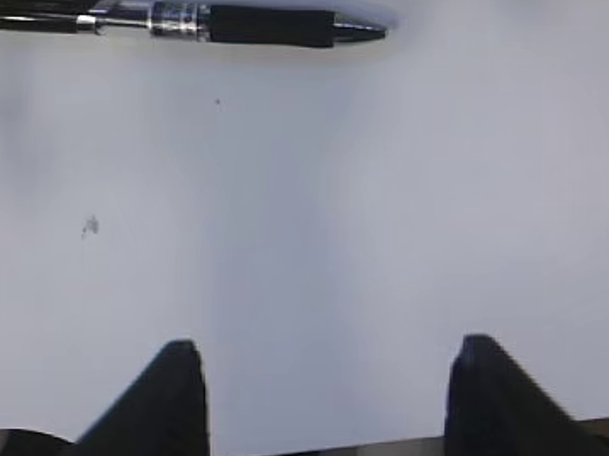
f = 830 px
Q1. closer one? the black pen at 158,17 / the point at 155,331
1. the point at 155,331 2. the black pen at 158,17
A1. 2. the black pen at 158,17

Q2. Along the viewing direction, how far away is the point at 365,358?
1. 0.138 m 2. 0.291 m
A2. 2. 0.291 m

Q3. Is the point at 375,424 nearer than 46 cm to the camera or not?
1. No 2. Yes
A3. 2. Yes

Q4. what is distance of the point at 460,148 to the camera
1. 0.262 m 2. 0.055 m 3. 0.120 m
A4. 1. 0.262 m

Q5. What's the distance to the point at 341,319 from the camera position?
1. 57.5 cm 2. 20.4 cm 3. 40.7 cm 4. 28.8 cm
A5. 4. 28.8 cm

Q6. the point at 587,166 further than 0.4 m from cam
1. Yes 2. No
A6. 2. No

